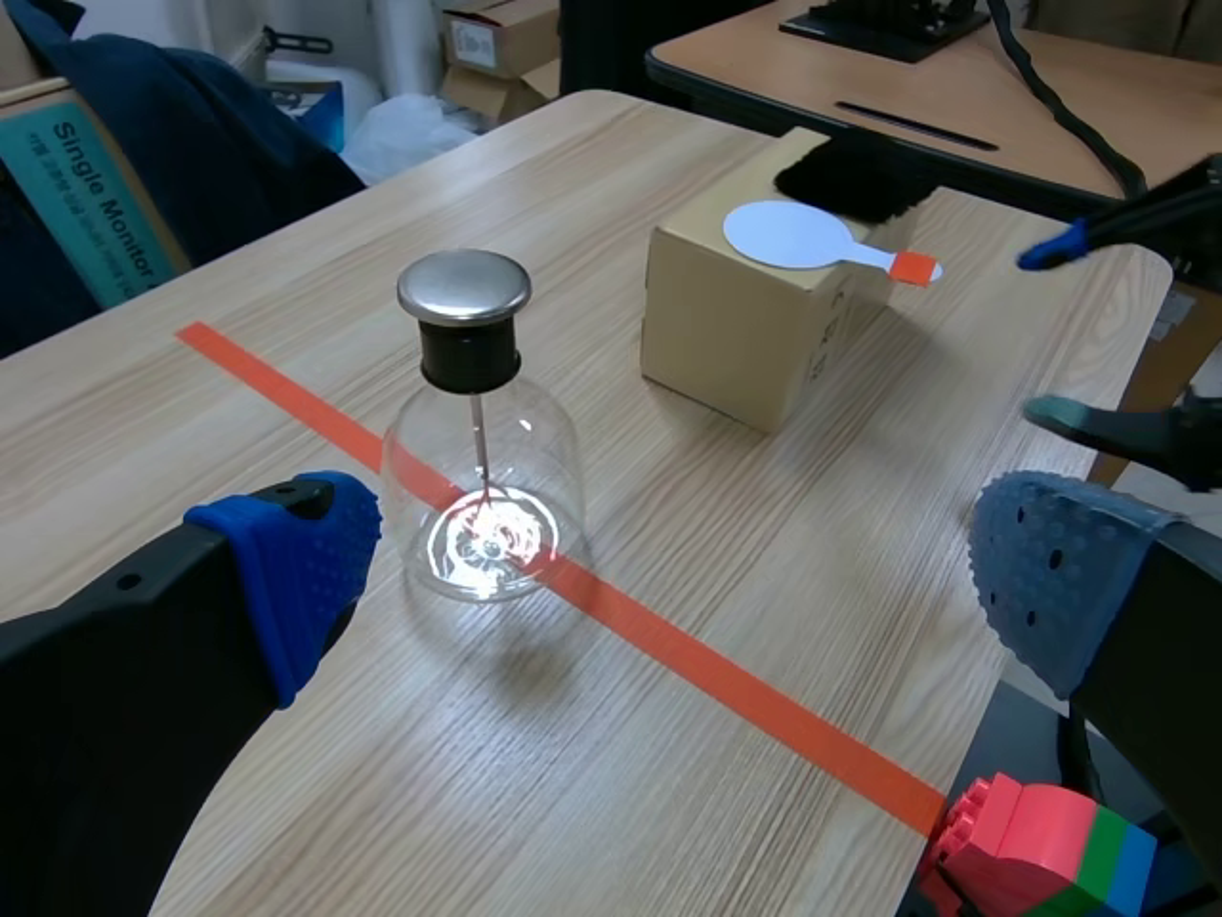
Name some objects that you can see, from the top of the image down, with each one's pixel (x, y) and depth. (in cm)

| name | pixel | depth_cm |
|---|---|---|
| cardboard box | [510, 39] | 204.5 |
| cardboard box | [501, 102] | 212.6 |
| white plastic bag | [398, 134] | 208.9 |
| dark blue cloth | [220, 163] | 60.0 |
| cardboard box | [67, 167] | 53.2 |
| black brush | [860, 176] | 42.6 |
| white paddle | [776, 234] | 40.4 |
| dark blue cloth | [42, 295] | 51.9 |
| cardboard box | [736, 335] | 41.6 |
| glass bottle | [482, 476] | 31.7 |
| colorful toy block | [1012, 849] | 26.6 |

